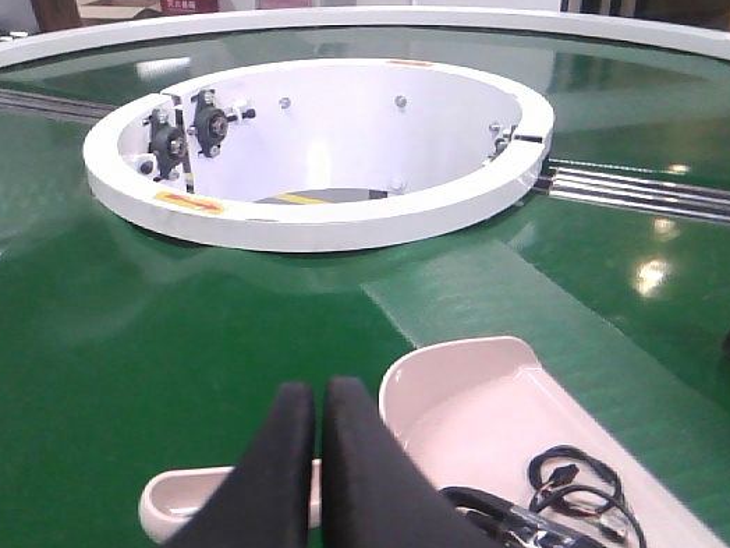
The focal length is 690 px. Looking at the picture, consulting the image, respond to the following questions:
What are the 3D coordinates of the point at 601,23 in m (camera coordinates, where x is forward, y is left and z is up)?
(1.440, -0.479, 0.512)

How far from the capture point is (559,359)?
51.7 centimetres

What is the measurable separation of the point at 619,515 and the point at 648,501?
2.4 centimetres

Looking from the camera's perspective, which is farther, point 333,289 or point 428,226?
point 428,226

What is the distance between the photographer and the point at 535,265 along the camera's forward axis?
0.634 m

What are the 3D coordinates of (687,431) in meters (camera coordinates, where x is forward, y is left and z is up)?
(0.455, -0.201, -0.098)

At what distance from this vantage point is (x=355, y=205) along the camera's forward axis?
2.149 ft

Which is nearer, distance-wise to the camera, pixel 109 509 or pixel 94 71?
pixel 109 509

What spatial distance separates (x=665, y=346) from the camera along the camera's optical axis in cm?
53.2

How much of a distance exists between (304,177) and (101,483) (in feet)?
2.732

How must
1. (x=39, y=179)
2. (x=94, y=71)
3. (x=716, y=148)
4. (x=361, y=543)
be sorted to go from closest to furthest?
1. (x=361, y=543)
2. (x=39, y=179)
3. (x=716, y=148)
4. (x=94, y=71)

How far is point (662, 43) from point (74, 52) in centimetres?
117.4

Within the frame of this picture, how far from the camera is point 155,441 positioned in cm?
43.8

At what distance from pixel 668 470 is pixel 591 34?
1.227 meters

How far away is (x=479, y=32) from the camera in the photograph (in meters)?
1.524

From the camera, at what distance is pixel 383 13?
1.609 meters

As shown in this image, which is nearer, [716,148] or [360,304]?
[360,304]

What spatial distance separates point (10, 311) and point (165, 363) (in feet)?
0.527

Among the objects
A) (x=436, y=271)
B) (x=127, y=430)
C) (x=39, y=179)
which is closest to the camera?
(x=127, y=430)

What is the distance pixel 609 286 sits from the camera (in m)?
0.605

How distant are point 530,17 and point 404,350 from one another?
1.211 metres

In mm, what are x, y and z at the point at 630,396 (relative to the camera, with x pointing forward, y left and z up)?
(484, -177, -82)

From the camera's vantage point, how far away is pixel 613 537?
0.380 metres
